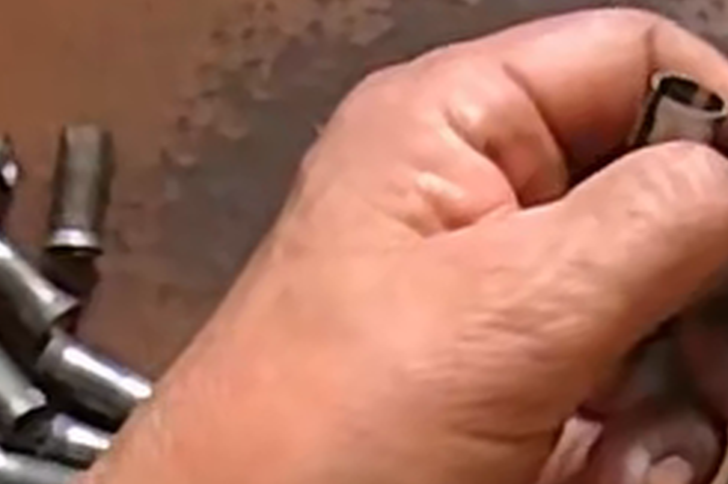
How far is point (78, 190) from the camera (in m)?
0.327
